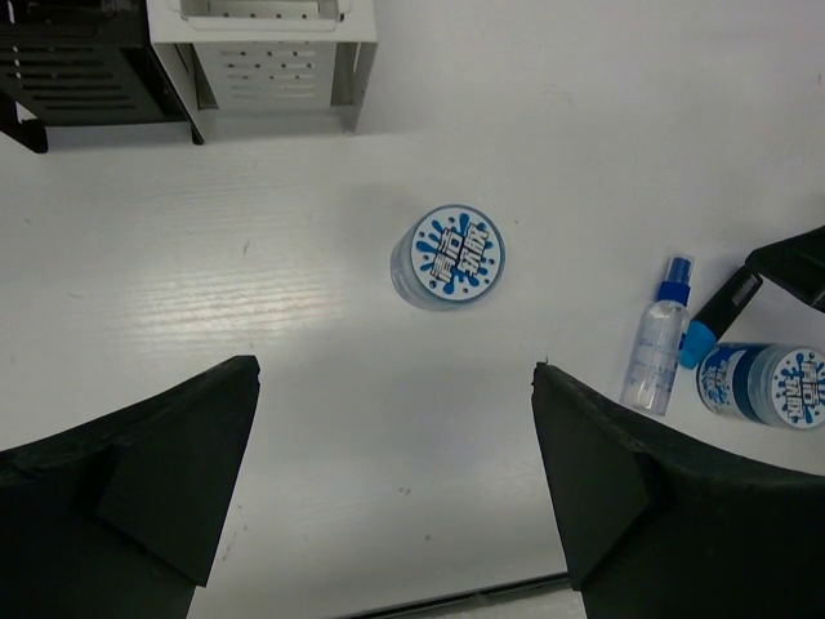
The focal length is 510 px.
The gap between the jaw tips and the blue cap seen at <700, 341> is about 357 mm.
